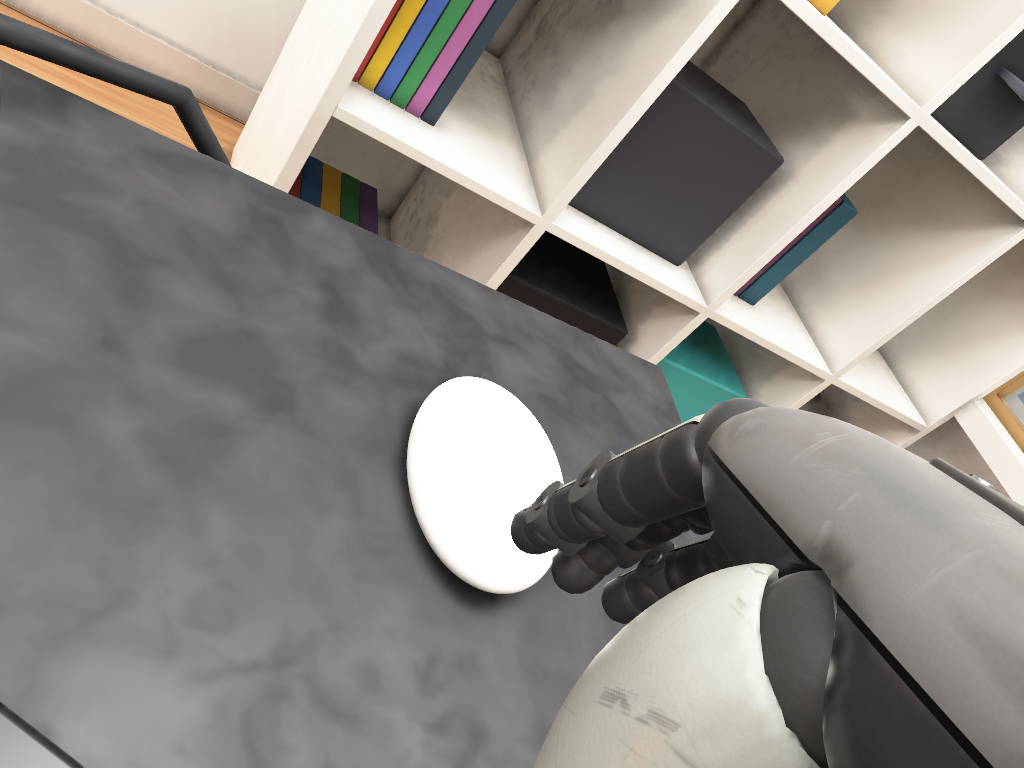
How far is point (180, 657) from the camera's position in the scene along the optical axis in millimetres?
276

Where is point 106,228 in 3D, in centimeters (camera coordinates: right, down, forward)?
(-20.3, -7.8, 38.4)

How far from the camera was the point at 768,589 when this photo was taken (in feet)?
0.254

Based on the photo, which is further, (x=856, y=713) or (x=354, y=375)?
(x=354, y=375)

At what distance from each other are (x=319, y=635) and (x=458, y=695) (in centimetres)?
6.8

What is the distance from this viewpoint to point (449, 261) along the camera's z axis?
1.549 metres

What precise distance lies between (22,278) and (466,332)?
0.260 m

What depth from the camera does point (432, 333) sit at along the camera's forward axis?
0.495 meters

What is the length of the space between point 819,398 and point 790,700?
7.309 ft

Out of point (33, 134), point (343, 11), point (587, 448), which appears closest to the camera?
point (33, 134)

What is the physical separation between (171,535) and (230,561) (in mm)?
25

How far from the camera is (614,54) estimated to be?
1262mm

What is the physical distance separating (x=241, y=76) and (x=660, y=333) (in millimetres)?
1165

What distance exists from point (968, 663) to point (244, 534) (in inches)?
12.06

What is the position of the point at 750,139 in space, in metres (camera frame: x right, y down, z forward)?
(0.416, -0.426, 1.335)

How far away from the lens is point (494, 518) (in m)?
0.376

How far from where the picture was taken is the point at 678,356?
1.741 m

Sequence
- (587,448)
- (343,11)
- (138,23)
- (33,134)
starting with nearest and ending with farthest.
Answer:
(33,134) < (587,448) < (343,11) < (138,23)

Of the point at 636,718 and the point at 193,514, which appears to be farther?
the point at 193,514

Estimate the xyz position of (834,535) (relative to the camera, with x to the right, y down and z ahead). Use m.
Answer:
(0.032, 0.015, 0.075)

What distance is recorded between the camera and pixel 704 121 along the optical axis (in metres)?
1.297

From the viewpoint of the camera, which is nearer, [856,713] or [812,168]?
[856,713]

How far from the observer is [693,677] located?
0.072m
